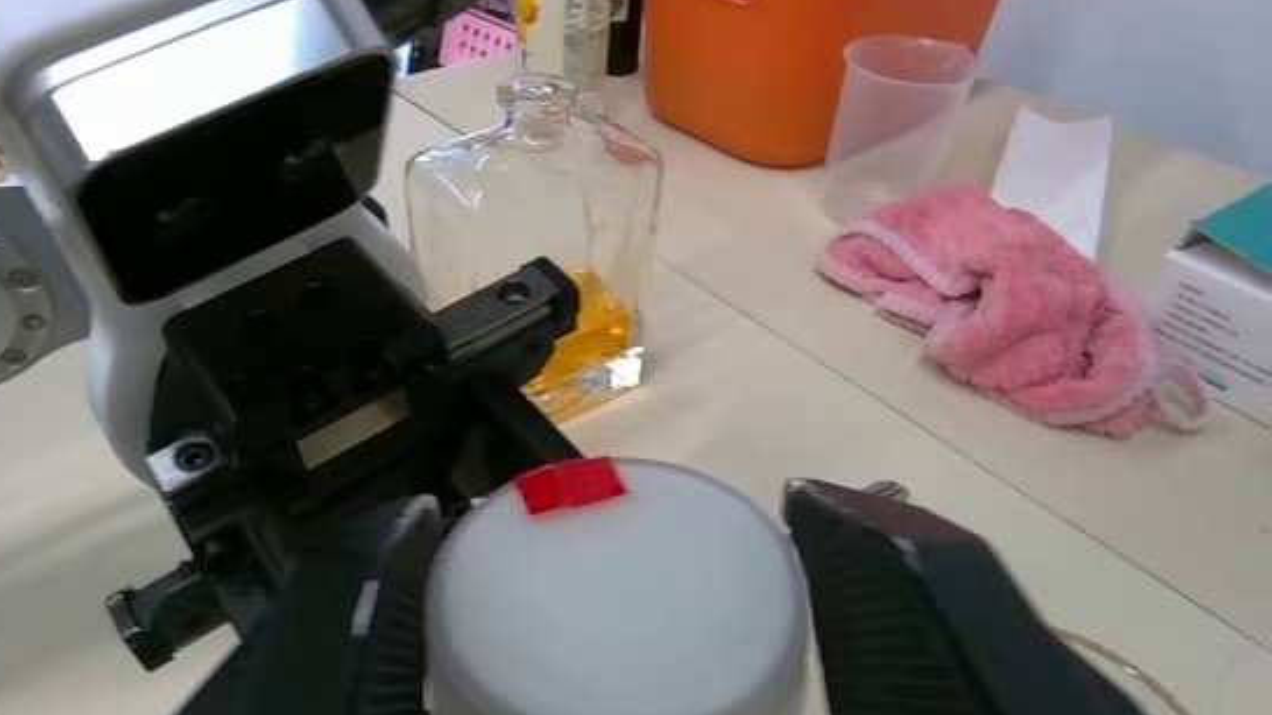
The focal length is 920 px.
**Question:** Which of the cloth and the square bottle is the camera farther from?
**Answer:** The cloth.

**Question:** Could you tell me how long the cloth is in the real world?
**Answer:** 0.166 metres.

